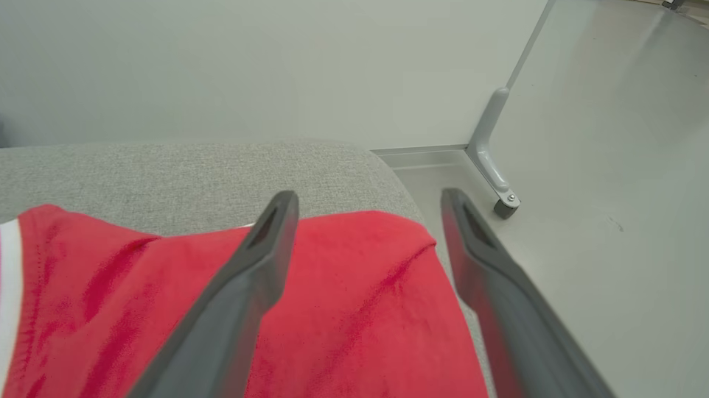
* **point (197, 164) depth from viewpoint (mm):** 318
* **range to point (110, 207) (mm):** 262
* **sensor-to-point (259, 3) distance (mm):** 523
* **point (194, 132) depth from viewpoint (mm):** 653
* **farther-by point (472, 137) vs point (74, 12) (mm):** 417
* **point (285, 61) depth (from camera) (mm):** 605
